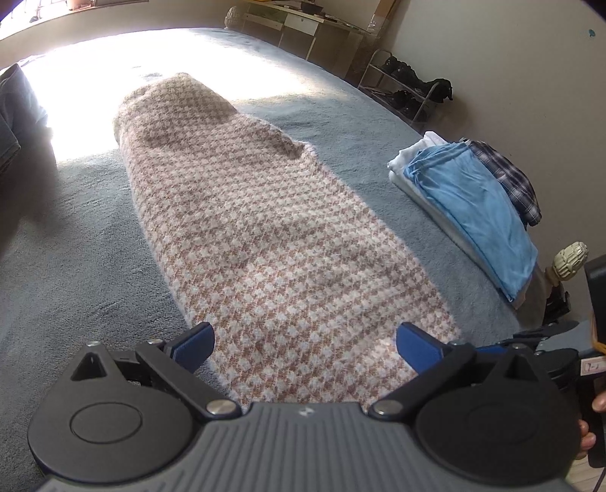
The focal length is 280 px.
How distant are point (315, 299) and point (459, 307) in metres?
0.22

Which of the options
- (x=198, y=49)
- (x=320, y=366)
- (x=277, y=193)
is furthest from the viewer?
(x=198, y=49)

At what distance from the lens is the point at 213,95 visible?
351mm

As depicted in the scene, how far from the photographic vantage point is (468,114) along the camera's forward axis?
1325 millimetres

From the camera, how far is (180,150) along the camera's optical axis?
0.30 m

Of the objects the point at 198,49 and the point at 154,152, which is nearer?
the point at 154,152

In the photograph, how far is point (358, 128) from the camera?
1.981 feet

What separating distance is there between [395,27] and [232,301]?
202.0 centimetres

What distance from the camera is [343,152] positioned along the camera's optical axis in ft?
1.65

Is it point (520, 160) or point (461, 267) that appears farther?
point (520, 160)

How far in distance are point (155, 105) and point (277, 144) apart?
182mm

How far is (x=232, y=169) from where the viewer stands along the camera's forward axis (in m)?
0.31

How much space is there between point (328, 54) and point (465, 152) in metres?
1.50

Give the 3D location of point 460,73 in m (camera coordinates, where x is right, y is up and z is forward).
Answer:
(0.913, 1.095, 1.232)

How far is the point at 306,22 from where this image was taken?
1285 mm

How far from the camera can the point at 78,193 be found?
0.26 metres

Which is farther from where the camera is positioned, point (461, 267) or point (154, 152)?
point (461, 267)

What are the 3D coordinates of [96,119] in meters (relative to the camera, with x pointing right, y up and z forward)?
(-0.382, 0.253, 0.364)

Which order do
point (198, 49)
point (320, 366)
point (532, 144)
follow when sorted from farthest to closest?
point (532, 144) → point (198, 49) → point (320, 366)

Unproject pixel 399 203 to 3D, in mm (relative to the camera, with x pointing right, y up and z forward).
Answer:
(150, 90, 439)

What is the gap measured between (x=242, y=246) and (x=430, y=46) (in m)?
1.84

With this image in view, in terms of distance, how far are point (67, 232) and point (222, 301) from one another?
0.21m

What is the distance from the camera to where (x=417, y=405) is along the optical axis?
0.06 metres
